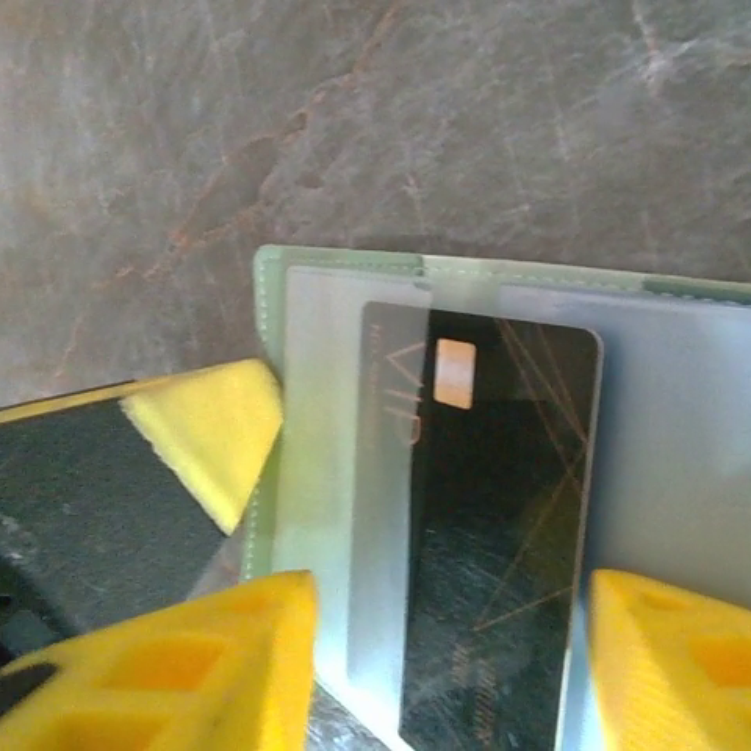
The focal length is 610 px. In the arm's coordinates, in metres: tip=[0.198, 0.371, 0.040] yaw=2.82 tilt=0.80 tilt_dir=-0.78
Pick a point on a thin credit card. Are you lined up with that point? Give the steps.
Thin credit card: at (490, 398)
Going straight down, the gripper lands at: (501, 576)
Offset right in the image ~ -0.003 m
Offset up in the image ~ 0.029 m
Image right, in the arm's axes = (cos(yaw), sin(yaw)) = (cos(2.82), sin(2.82)) = (-0.949, 0.316)
Image up, in the arm's axes = (-sin(yaw), cos(yaw)) = (-0.316, -0.949)
Move = offset right * image right + offset up * image up = -0.003 * (-0.949, 0.316) + 0.029 * (-0.316, -0.949) = (-0.006, -0.028) m
New position = tip + move = (0.198, 0.371) + (-0.006, -0.028) = (0.192, 0.343) m
Length of the move = sqrt((-0.006)**2 + (-0.028)**2) = 0.029 m
Lined up (within 0.02 m)? 0.029 >= 0.02, so no
